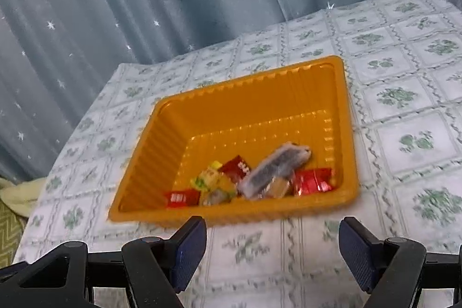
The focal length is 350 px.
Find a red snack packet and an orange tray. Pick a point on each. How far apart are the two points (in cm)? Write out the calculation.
Red snack packet: pixel (314, 180), depth ≈ 35.3 cm
Orange tray: pixel (301, 104), depth ≈ 46.1 cm
Gap in the image plane ≈ 8.8 cm
Depth gap = 46.1 - 35.3 = 10.8 cm
Straight-line distance = sqrt(gap in the image plane^2 + depth gap^2) = sqrt(8.8^2 + 10.8^2) = 13.9 cm
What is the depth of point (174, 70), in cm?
74.7
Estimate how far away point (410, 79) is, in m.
0.45
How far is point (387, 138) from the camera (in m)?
0.39
